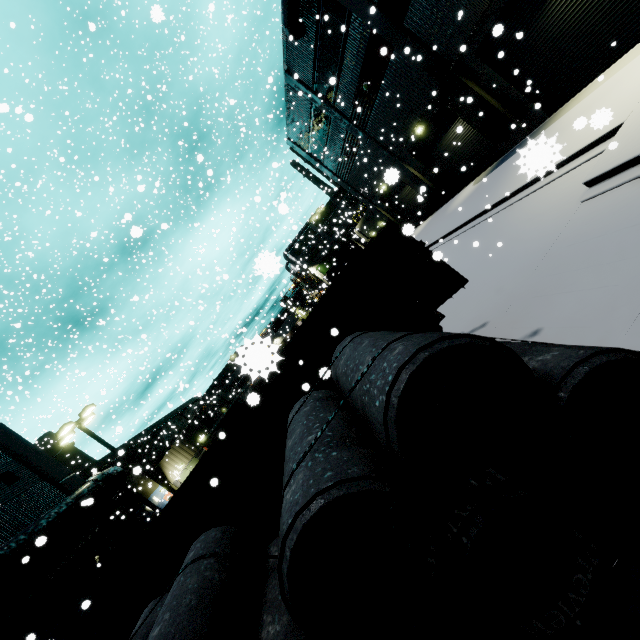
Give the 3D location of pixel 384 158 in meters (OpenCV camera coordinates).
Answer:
(4.81, -12.03, 23.84)

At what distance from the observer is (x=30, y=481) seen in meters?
12.6

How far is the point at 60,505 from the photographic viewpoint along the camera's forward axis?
1089cm

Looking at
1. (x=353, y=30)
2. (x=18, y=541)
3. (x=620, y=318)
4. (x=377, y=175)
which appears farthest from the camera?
(x=377, y=175)

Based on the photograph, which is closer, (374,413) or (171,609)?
(374,413)

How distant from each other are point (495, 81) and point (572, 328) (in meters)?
14.8

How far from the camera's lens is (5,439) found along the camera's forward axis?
13.2m

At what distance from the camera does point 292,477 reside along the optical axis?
201cm

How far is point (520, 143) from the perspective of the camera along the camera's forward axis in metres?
15.8

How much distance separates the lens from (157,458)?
120ft

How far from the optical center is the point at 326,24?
58.0 feet

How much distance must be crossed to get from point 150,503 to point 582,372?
36964 mm

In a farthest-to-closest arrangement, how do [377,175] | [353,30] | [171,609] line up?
1. [377,175]
2. [353,30]
3. [171,609]

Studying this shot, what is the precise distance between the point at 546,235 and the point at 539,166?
9.11 metres

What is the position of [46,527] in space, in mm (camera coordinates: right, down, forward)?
(-8393, 6368, 9820)

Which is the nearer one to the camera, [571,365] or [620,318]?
[571,365]

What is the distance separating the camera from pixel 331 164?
98.1ft

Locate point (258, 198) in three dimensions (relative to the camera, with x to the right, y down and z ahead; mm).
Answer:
(-1665, -3290, 8664)

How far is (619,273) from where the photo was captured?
17.0ft

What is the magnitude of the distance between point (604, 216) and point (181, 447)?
124ft

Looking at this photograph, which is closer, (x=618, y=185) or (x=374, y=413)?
(x=374, y=413)

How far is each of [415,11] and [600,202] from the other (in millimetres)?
13288

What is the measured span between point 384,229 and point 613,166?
17.8 ft
